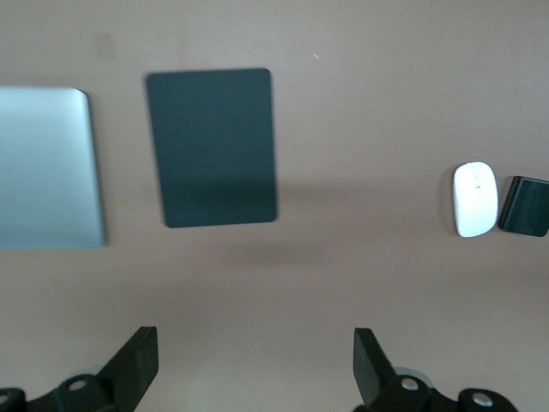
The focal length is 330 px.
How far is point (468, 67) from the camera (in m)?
0.446
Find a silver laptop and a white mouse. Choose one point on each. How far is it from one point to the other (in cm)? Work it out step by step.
Silver laptop: at (50, 202), depth ~ 44.5 cm
White mouse: at (475, 188), depth ~ 47.5 cm
Offset in the image plane ~ 59.3 cm
Depth offset = 47.5 - 44.5 = 3.0 cm
Total distance = sqrt(offset in the image plane**2 + depth offset**2) = sqrt(59.3**2 + 3.0**2) = 59.4 cm
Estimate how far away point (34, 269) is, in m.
0.479
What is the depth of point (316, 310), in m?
0.528
